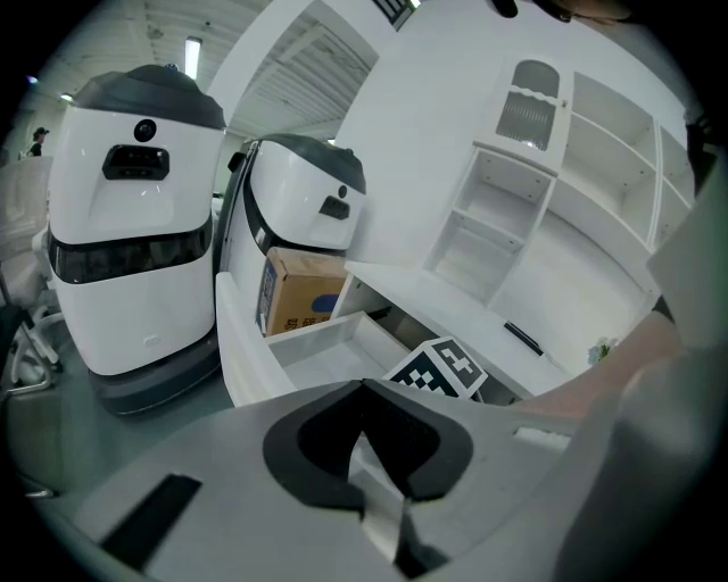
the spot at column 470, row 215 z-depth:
48.2 centimeters.
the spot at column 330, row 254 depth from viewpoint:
81.3 centimeters.
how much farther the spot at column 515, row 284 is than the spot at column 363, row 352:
17.8 centimeters.
